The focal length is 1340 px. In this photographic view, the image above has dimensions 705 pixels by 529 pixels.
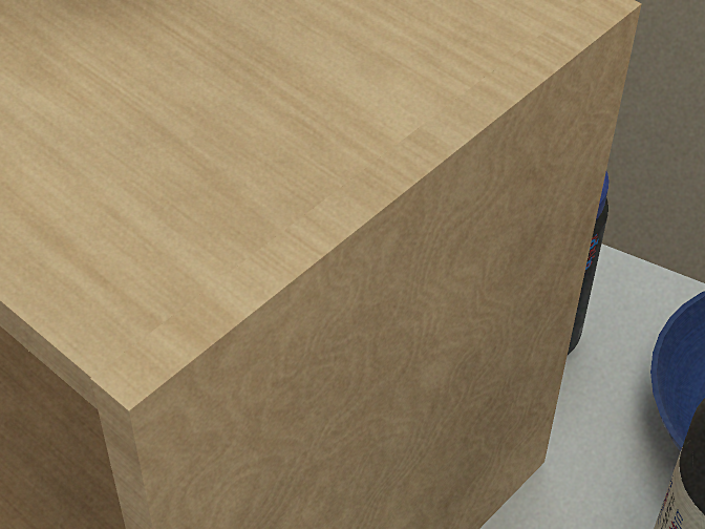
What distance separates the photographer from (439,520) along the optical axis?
59.4 centimetres

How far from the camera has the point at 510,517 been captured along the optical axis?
2.146 feet

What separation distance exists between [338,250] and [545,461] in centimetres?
32.4

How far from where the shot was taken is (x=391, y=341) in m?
0.45

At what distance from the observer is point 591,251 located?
0.65 meters

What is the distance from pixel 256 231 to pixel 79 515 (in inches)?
11.69

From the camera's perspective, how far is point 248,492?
1.402ft

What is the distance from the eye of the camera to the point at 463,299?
0.48m

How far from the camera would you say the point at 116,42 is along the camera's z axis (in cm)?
44.4

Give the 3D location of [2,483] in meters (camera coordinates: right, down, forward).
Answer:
(-0.169, 0.105, 0.647)

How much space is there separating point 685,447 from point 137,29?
0.875ft

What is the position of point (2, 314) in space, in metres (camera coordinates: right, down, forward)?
(-0.098, 0.014, 0.376)

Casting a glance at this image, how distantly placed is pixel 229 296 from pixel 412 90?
102mm

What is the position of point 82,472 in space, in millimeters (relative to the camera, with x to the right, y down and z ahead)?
(-131, 101, 652)

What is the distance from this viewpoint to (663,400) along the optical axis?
668 millimetres

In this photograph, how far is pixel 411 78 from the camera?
0.43 m

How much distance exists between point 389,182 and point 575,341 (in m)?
0.33
